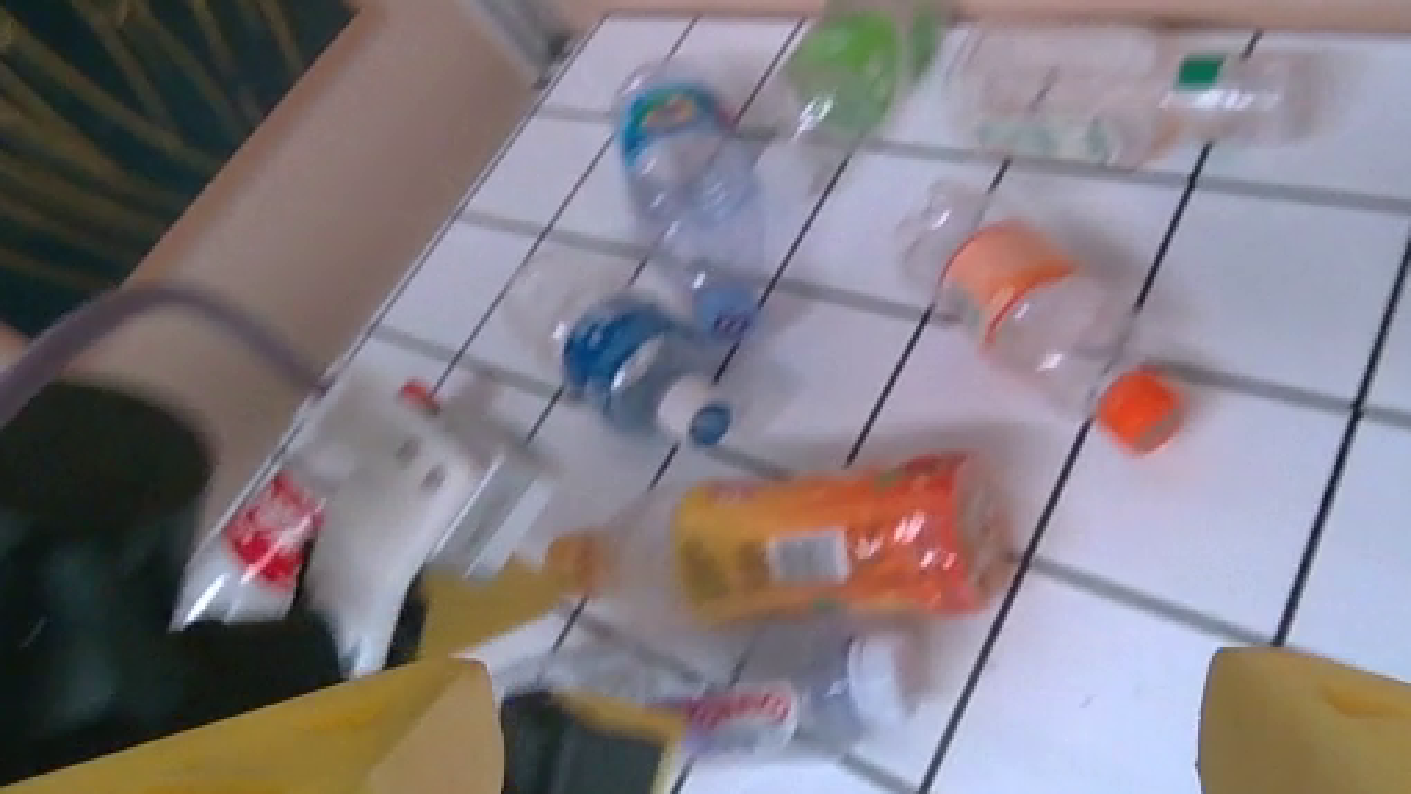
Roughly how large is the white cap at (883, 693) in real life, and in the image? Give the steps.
Physical size ≈ 3.6 cm
Opposite edges: (883, 632), (883, 728)
Size in pixels = 728 - 632 = 96 px
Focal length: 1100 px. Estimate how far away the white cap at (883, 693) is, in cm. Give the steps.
Depth = focal length · physical size / size in pixels = 1100 · 3.6 / 96 = 41.2 cm
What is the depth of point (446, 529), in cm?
30.4
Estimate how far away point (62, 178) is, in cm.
66.1
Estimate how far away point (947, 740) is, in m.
0.415
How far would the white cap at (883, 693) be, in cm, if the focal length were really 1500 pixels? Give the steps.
Depth = focal length · physical size / size in pixels = 1500 · 3.6 / 96 = 56.2 cm
